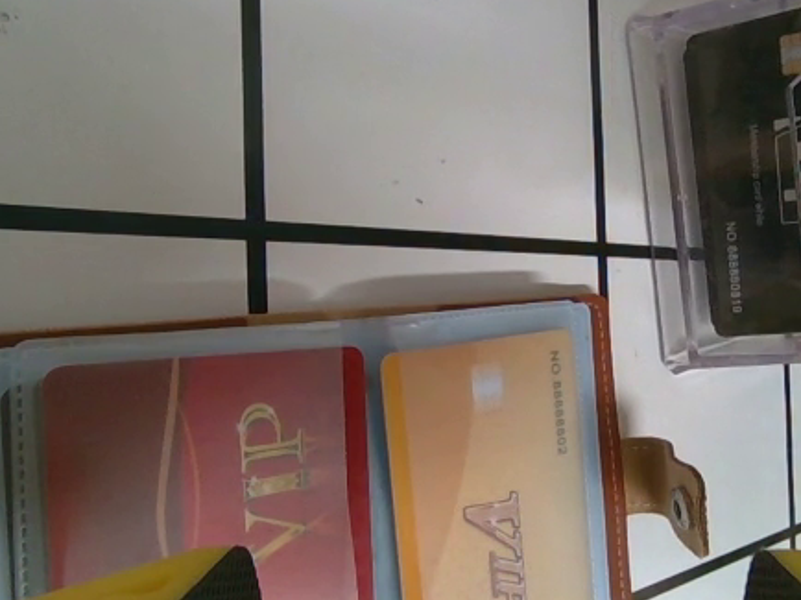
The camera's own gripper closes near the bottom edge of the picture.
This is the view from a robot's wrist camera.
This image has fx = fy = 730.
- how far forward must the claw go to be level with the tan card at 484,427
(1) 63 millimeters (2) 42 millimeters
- (1)
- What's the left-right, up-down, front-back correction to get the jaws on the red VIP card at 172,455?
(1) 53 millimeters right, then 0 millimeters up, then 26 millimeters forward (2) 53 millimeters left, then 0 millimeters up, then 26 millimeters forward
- (2)
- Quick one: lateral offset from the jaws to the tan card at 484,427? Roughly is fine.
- 3 millimeters left.
